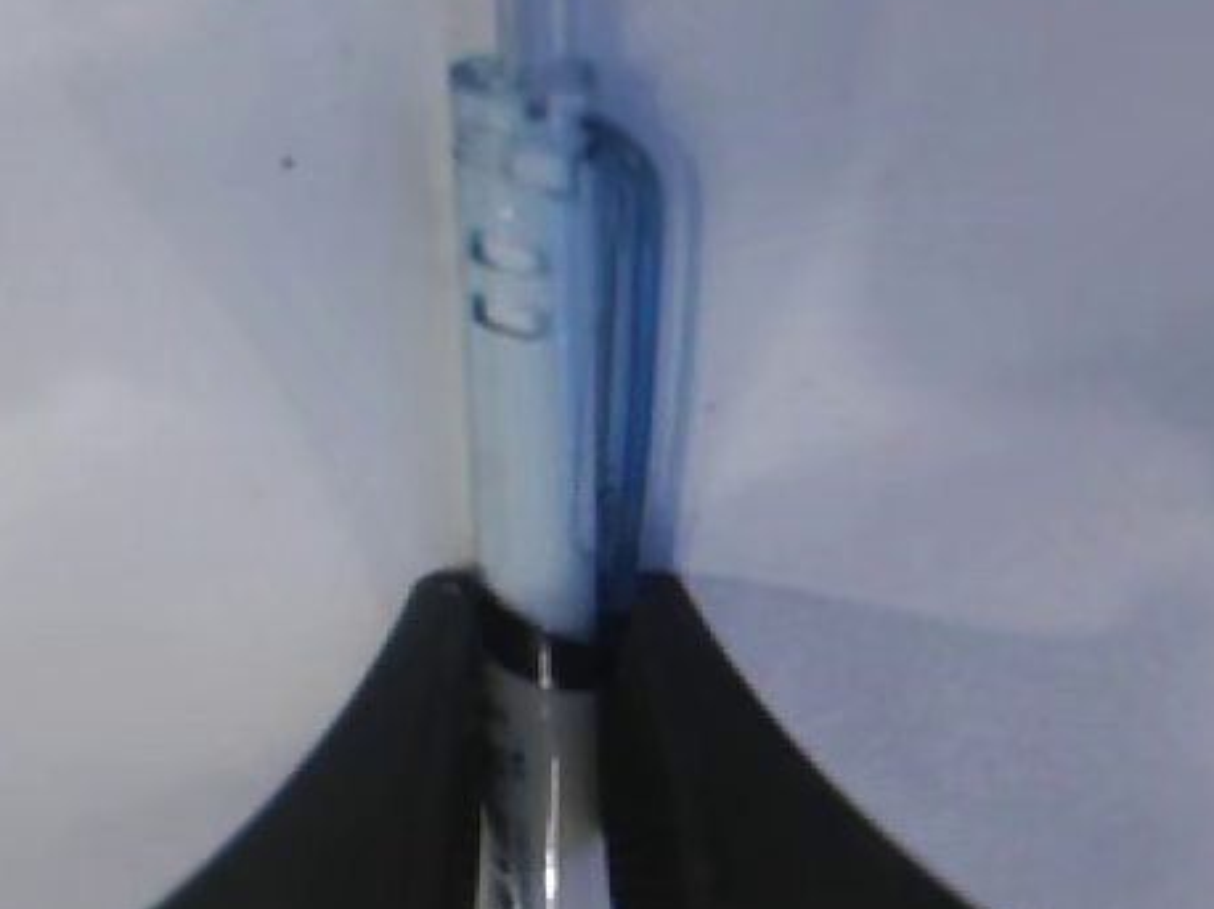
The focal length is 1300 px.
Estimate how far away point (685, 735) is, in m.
0.088
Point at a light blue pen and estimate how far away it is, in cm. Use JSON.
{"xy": [555, 186], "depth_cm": 9.4}
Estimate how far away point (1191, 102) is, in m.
0.096
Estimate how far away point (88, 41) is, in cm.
10.0
